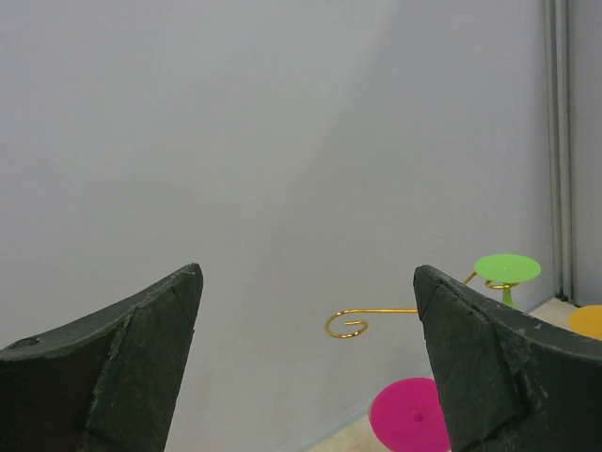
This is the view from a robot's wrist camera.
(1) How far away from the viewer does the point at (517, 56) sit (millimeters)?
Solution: 647 mm
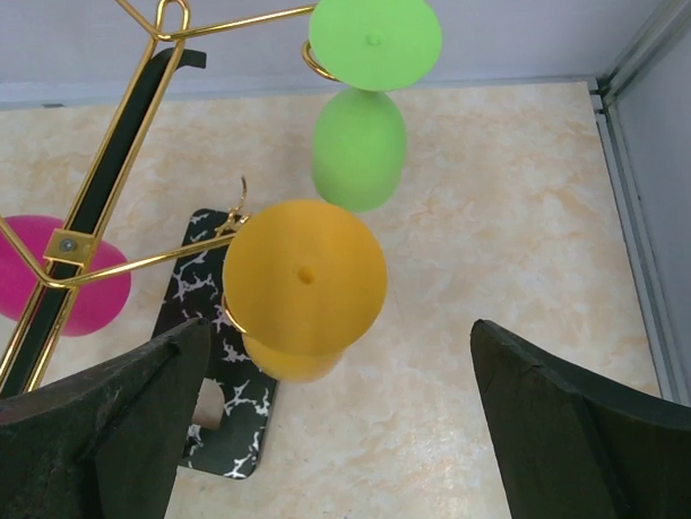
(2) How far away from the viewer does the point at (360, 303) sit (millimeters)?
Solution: 204 mm
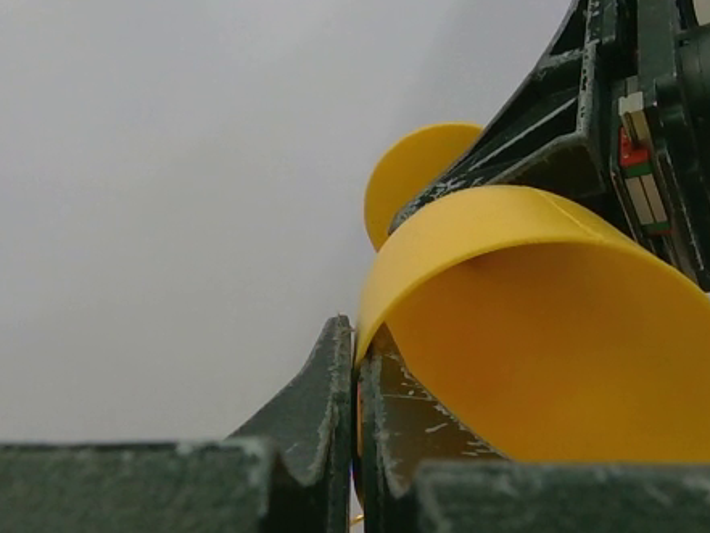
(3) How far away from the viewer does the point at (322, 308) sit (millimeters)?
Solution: 603 mm
